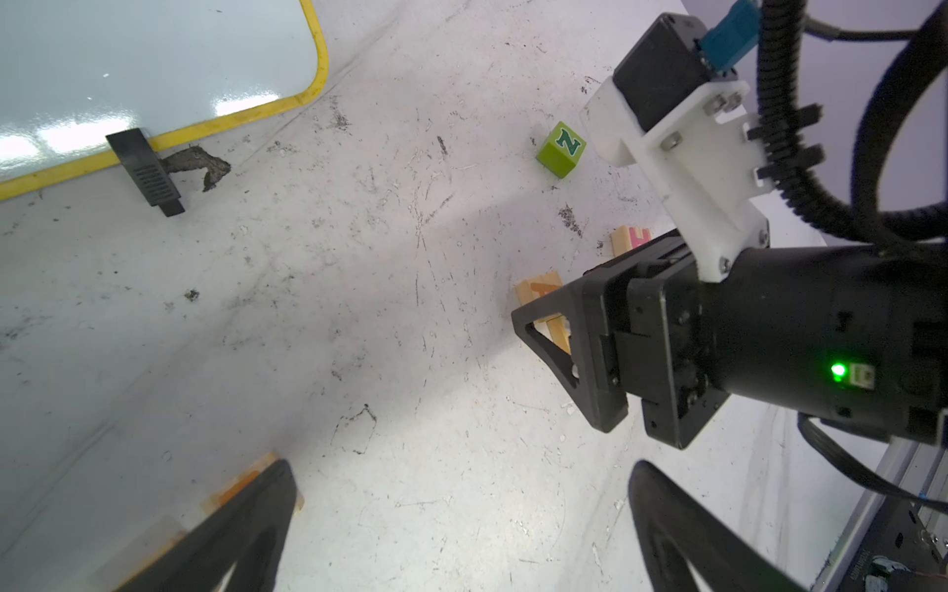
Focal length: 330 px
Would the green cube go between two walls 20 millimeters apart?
No.
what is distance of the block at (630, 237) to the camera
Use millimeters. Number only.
275
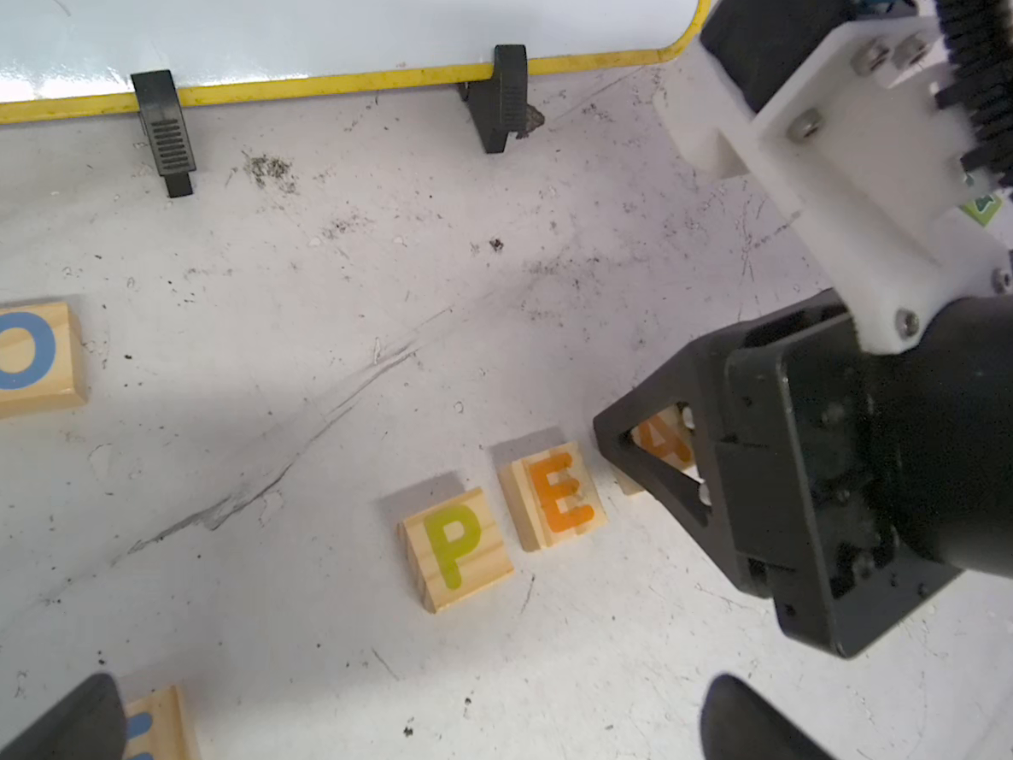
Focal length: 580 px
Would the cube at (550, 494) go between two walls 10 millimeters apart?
No.
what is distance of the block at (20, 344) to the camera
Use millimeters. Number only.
180
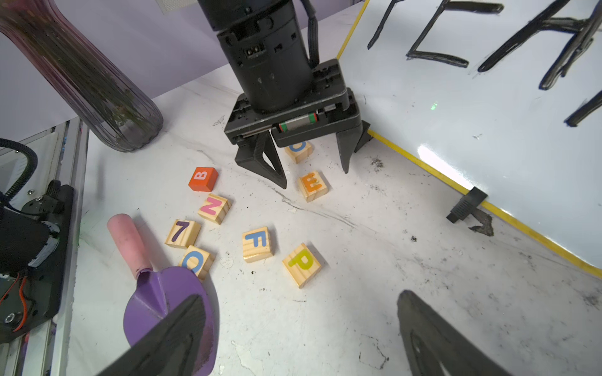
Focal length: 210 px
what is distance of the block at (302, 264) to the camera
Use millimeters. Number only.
215
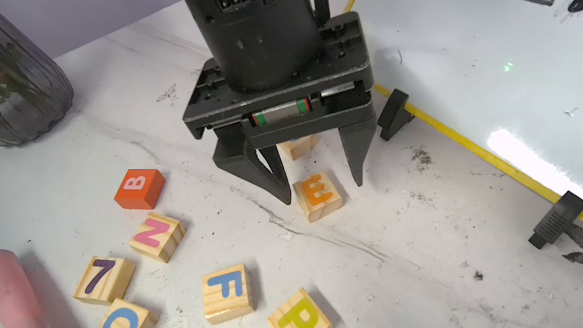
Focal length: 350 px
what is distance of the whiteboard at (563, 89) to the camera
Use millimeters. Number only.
224
